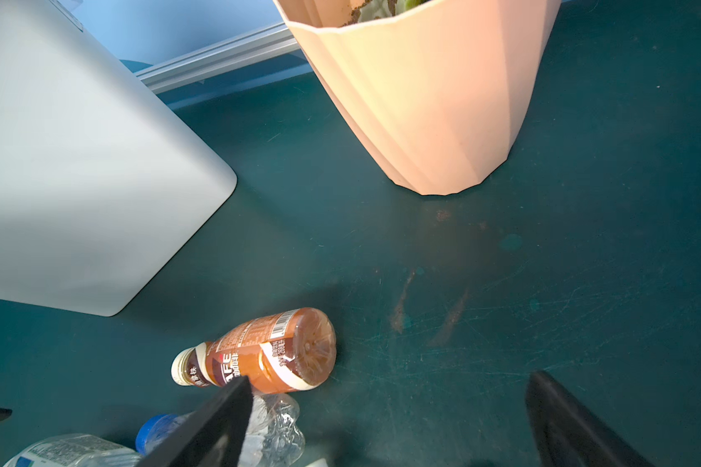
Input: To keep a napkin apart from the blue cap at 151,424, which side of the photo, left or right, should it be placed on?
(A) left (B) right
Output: B
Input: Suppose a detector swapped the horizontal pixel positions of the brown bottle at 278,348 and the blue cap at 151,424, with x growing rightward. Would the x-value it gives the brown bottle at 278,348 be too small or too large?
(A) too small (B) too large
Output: A
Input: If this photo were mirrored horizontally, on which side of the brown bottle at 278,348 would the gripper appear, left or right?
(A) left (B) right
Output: A
